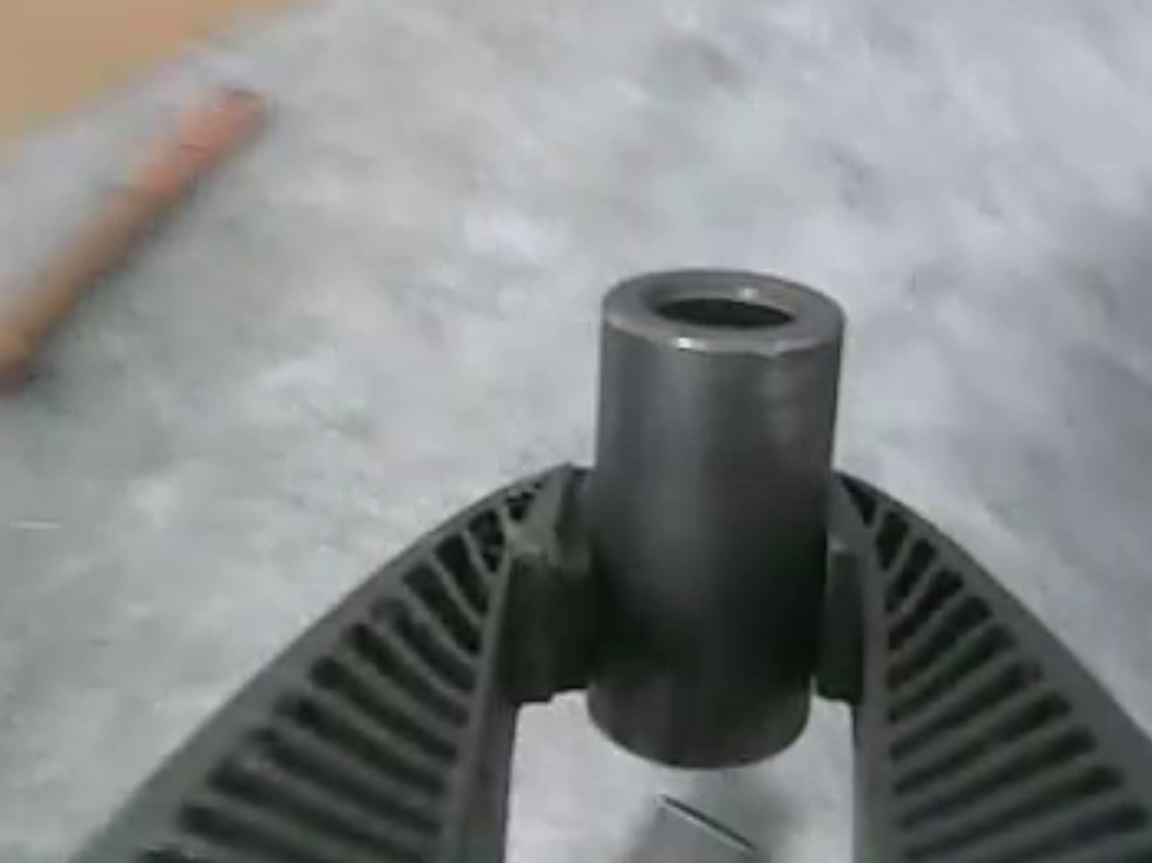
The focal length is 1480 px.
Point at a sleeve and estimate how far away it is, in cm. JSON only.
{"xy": [720, 431], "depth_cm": 11.6}
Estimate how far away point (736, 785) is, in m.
0.22
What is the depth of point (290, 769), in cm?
9.2
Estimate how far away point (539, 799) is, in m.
0.23
